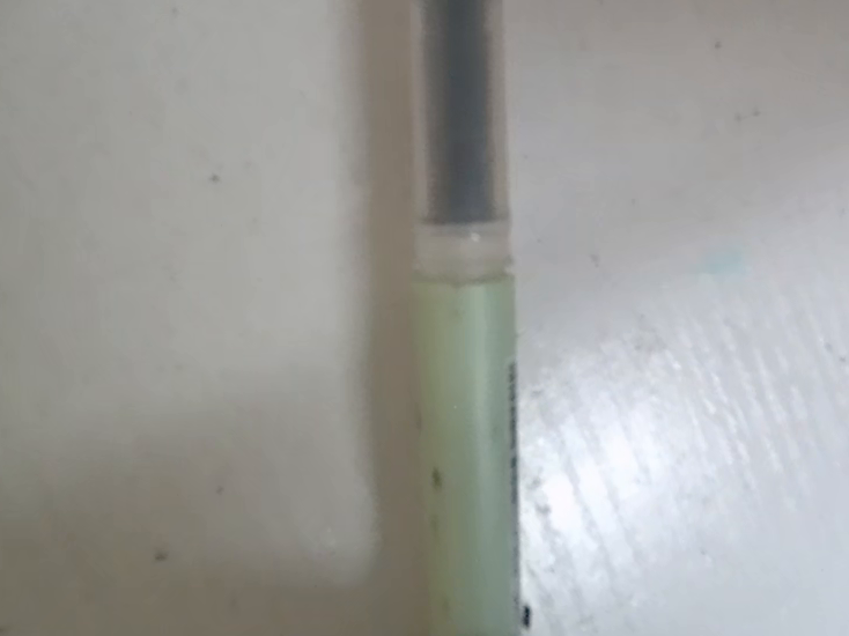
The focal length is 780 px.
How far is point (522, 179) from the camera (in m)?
0.10
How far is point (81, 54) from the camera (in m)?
0.09
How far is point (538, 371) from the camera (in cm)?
10.1
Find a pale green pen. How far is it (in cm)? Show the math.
Location: (464, 260)
Edges: (419, 383), (515, 380)
Apparent span = sqrt((515 - 419)**2 + (383 - 380)**2) = 96 px
True span ~ 1.1 cm
Distance from the camera = focal length * true span / apparent span = 780 * 1.1 / 96 = 8.9 cm
